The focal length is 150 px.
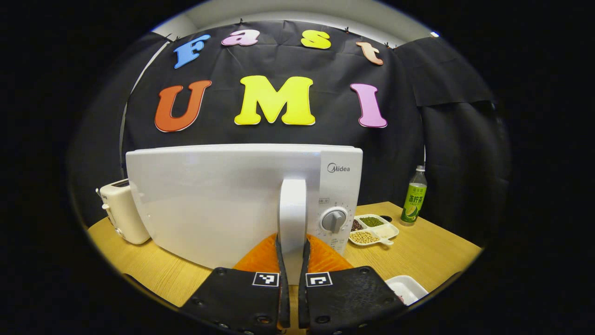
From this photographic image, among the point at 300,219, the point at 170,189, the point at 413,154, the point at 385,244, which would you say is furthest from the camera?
the point at 413,154

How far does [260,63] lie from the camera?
0.57 metres

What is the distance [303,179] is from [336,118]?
615 mm

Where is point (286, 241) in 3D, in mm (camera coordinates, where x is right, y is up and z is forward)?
(-9, -71, 114)

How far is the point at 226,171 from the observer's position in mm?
140

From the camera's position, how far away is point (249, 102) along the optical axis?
589mm

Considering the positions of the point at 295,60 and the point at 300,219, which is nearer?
the point at 300,219

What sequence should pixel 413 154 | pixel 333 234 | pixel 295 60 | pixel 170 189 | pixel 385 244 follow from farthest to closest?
pixel 413 154 > pixel 295 60 > pixel 385 244 > pixel 333 234 > pixel 170 189

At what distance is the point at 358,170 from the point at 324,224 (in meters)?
0.10

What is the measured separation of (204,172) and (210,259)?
175mm

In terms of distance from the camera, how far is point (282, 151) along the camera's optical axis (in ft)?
0.44

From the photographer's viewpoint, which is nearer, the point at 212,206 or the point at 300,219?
the point at 300,219

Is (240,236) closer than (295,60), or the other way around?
(240,236)

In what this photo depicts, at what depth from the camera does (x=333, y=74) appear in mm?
635

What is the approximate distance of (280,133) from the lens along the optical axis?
627mm

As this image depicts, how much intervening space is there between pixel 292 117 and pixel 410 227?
68.2 cm

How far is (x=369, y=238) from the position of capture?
31.3cm

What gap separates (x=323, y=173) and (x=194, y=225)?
19.8 centimetres

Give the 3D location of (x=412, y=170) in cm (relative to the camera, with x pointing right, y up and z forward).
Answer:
(74.6, -0.9, 74.7)

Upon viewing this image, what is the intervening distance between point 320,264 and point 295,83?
0.77 metres

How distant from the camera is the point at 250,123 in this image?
60.0 centimetres

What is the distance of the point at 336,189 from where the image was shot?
0.659 ft

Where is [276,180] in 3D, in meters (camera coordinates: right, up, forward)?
(-0.018, -0.012, 0.139)
